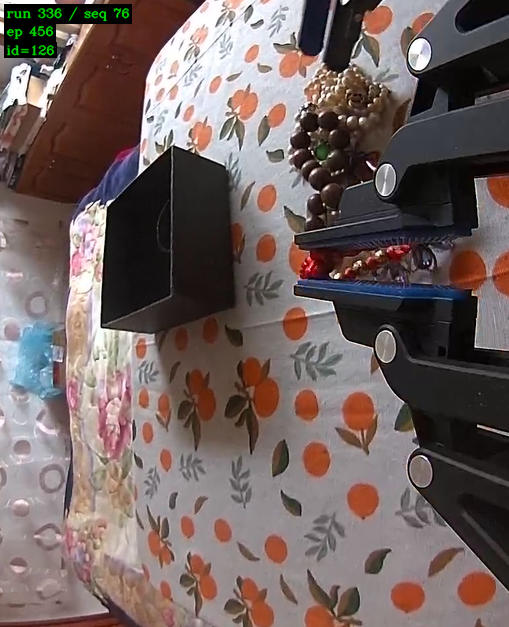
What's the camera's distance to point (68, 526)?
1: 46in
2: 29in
1

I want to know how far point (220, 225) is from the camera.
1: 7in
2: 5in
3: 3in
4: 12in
4

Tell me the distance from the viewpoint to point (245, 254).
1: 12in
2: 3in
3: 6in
1

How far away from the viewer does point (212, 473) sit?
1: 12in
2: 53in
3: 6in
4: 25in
1

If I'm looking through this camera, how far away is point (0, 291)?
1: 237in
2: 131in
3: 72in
3

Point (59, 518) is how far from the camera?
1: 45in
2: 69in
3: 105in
2

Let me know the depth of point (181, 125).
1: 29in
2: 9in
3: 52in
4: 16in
4

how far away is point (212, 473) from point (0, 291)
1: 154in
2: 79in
2

